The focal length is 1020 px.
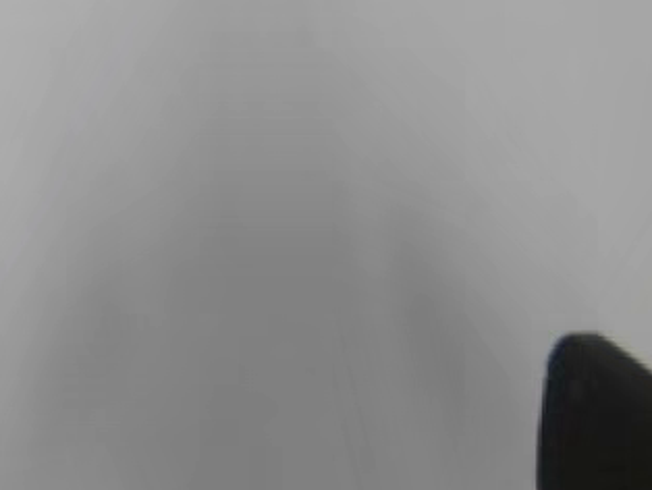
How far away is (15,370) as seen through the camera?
303mm

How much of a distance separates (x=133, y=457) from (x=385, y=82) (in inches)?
5.23

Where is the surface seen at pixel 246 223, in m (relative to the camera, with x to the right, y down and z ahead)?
(-0.024, -0.006, 0.307)

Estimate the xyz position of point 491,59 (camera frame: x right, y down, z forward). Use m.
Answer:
(0.050, -0.056, 0.312)

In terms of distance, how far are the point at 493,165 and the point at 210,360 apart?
0.098 metres

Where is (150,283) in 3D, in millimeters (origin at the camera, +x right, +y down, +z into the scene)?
(-52, 12, 305)

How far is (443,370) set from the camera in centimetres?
28.6

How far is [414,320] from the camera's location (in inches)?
11.45

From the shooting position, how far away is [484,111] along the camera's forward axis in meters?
0.307

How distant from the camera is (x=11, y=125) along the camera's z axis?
33.0 centimetres

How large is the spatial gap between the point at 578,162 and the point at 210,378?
0.393 feet

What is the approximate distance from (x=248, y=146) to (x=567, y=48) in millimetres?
99

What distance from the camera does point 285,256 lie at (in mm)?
302

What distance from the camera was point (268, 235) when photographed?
30.5 cm

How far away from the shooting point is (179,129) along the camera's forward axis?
32.0 centimetres

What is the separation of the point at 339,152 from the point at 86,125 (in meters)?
0.084

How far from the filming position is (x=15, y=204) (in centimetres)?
32.1

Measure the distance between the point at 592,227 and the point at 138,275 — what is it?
0.130 m
